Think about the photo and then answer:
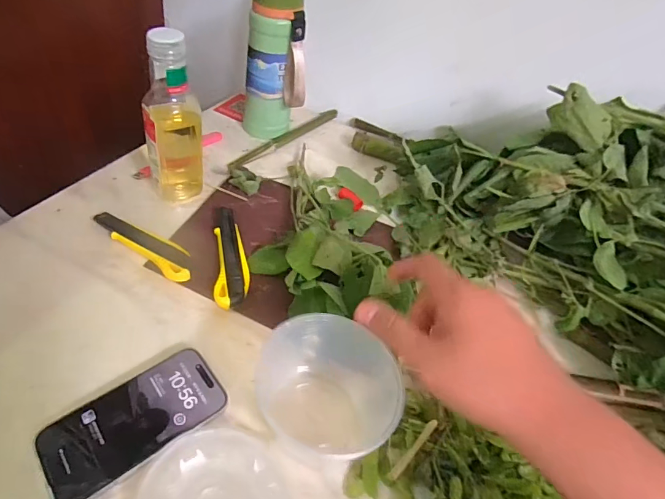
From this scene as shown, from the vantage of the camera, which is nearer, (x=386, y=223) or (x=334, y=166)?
(x=386, y=223)

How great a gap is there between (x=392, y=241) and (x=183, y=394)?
1.032 ft

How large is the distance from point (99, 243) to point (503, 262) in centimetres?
47.6

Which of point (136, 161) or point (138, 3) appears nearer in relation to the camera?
point (136, 161)

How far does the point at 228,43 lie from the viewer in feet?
2.726

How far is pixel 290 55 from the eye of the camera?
1.920 feet

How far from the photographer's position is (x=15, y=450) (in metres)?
0.294

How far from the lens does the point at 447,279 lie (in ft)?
0.999

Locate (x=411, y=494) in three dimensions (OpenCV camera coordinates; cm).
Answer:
(5.8, 19.1, 35.0)

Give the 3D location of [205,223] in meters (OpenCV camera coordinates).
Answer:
(-0.160, -0.033, 0.510)

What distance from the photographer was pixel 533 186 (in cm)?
50.0

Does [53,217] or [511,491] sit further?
[53,217]

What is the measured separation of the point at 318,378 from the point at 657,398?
0.315 m

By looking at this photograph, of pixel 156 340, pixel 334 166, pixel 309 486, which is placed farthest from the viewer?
pixel 334 166

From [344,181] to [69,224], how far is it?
14.92 inches

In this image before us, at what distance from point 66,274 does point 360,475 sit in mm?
356

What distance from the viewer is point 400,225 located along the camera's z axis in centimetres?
57.5

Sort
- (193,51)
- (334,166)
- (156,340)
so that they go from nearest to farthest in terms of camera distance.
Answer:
(156,340), (334,166), (193,51)

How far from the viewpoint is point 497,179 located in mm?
534

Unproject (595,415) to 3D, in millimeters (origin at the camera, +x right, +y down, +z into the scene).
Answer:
(138, 89, 257)

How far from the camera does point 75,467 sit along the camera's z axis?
0.970 ft

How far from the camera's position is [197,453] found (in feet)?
1.048

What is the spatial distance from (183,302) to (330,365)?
16.4cm
